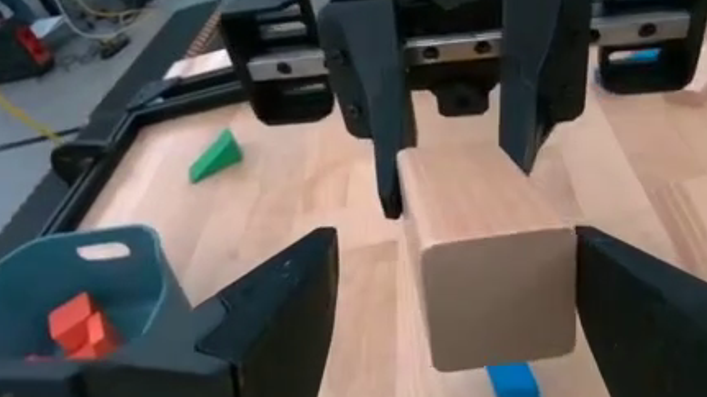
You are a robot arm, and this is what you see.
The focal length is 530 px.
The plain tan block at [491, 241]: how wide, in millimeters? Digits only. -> 31
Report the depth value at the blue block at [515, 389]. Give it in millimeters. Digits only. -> 271
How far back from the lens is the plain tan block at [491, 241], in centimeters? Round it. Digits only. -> 10
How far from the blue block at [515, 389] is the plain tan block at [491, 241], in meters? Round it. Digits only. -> 0.20
